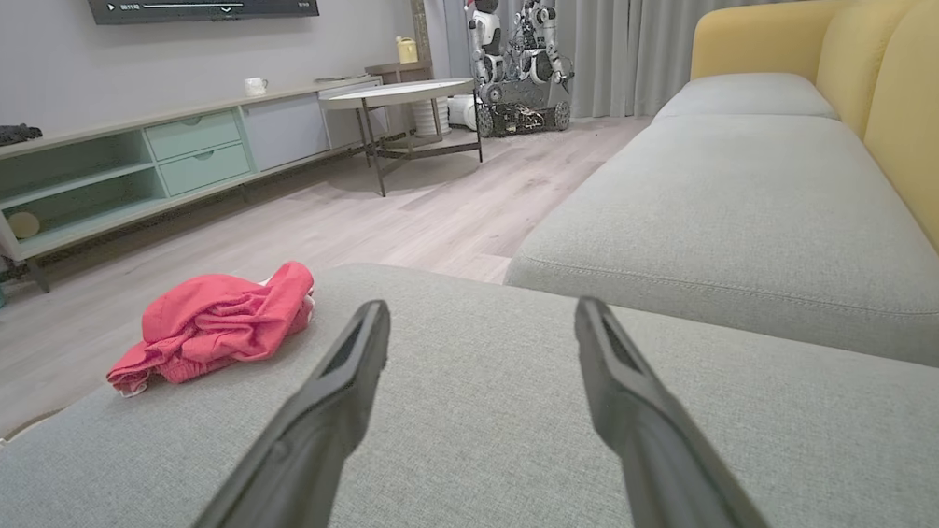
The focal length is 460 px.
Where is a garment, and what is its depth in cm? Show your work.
Location: (219, 321)
Endpoints: (134, 345), (309, 295)
Size in pixels = sqrt((309 - 134)**2 + (345 - 295)**2) = 182 px
Real size ~ 18.1 cm
Distance = focal length * real size / size in pixels = 460 * 18.1 / 182 = 45.7 cm
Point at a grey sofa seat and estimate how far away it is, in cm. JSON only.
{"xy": [738, 226], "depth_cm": 62.2}
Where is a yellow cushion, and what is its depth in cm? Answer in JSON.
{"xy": [854, 53], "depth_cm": 136.8}
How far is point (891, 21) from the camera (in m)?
1.141
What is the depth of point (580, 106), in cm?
367.4
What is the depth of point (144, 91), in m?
2.041
